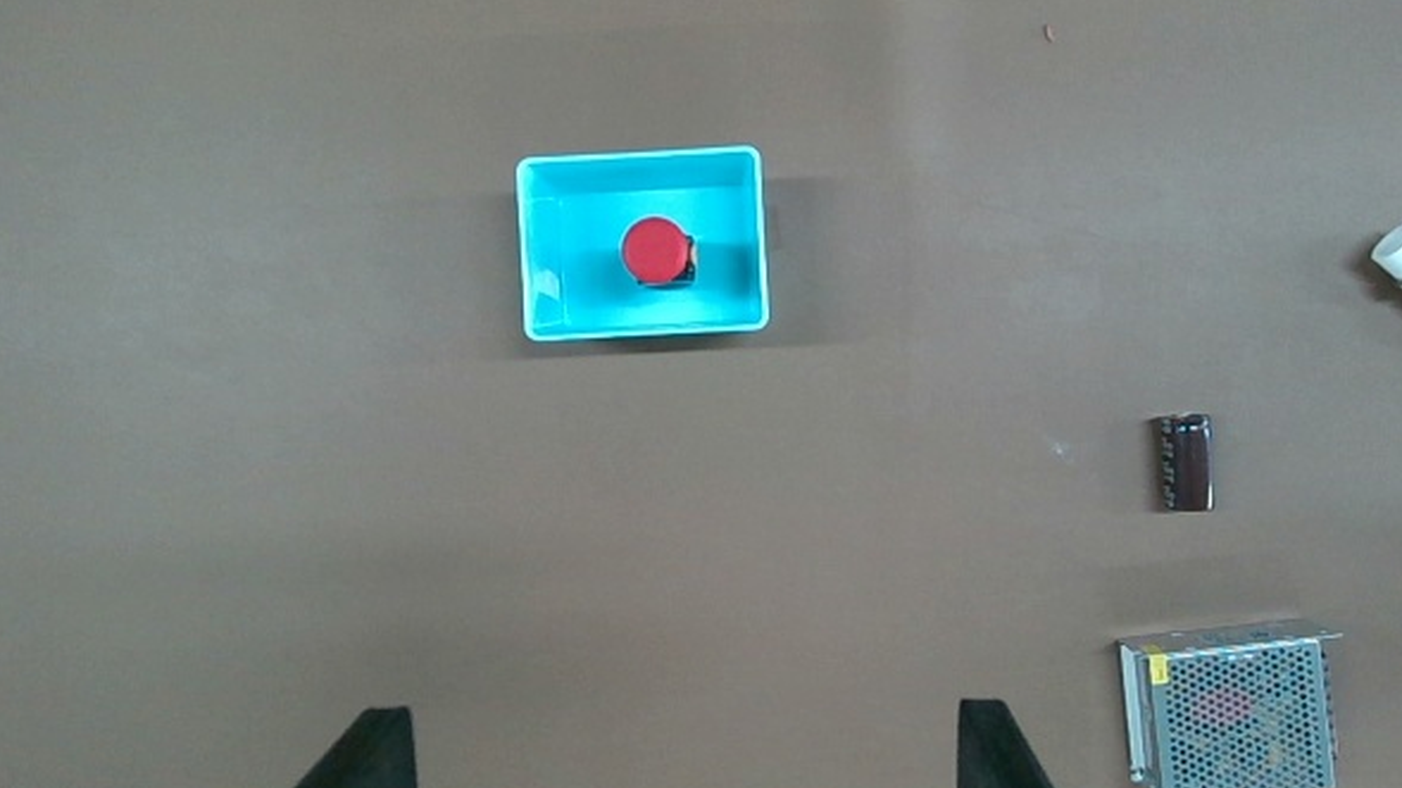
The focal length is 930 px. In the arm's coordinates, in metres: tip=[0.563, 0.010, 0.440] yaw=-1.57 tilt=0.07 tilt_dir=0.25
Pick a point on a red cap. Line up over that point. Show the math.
Red cap: at (655, 248)
Going straight down, the gripper lands at: (749, 458)
Error right in the image ~ -0.051 m
Error up in the image ~ 0.132 m
Image right, in the arm's axes = (cos(yaw), sin(yaw)) = (cos(-1.57), sin(-1.57)) = (0.001, -1.000)
Image up, in the arm's axes = (-sin(yaw), cos(yaw)) = (1.000, 0.001)
Move = error right * image right + error up * image up = -0.051 * (0.001, -1.000) + 0.132 * (1.000, 0.001) = (0.132, 0.051) m
Target = tip + move = (0.563, 0.010) + (0.132, 0.051) = (0.695, 0.061) m
Distance to move = sqrt(0.132**2 + 0.051**2) = 0.142 m
Lined up already (within 0.02 m)? 0.142 >= 0.02, so no
